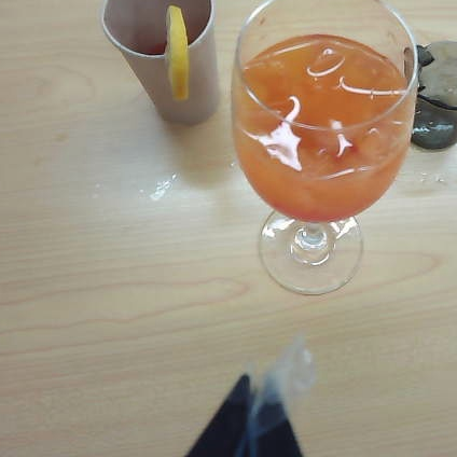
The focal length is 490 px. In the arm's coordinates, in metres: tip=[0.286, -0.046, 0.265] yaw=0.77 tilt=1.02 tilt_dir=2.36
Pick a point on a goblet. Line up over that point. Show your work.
Goblet: at (320, 135)
Going straight down, the gripper lands at: (297, 450)
Offset right in the image ≈ 0.013 m
Offset up in the image ≈ 0.091 m
Image right, in the arm's axes = (cos(yaw), sin(yaw)) = (cos(0.77), sin(0.77)) = (0.718, 0.696)
Image up, in the arm's axes = (-sin(yaw), cos(yaw)) = (-0.696, 0.718)
Move = offset right · image right + offset up · image up = 0.013 · (0.718, 0.696) + 0.091 · (-0.696, 0.718) = (-0.054, 0.074) m
Goal = tip + move = (0.286, -0.046) + (-0.054, 0.074) = (0.232, 0.028) m
Distance to move = √((-0.054)² + 0.074²) = 0.092 m
Lined up already (within 0.02 m)? 0.092 ≥ 0.02, so no
